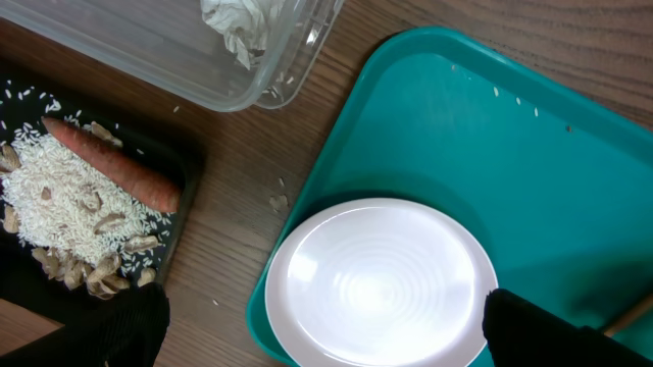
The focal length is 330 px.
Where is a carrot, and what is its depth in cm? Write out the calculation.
Location: (144, 182)
Edge pixels: (103, 173), (118, 150)
Span in pixels = sqrt((118 - 103)**2 + (173 - 150)**2) = 27 px
Real span ~ 2.1 cm
Distance from the camera = focal length * real span / span in pixels = 330 * 2.1 / 27 = 25.7 cm
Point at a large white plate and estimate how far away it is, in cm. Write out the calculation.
Location: (382, 280)
Edge pixels: (266, 282), (497, 282)
Span in pixels = 497 - 266 = 231 px
Real span ~ 19.0 cm
Distance from the camera = focal length * real span / span in pixels = 330 * 19.0 / 231 = 27.1 cm
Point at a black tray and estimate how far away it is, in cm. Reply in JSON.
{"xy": [37, 294], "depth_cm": 30.6}
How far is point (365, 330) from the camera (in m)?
0.301
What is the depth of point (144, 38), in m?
0.250
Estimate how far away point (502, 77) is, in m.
0.229
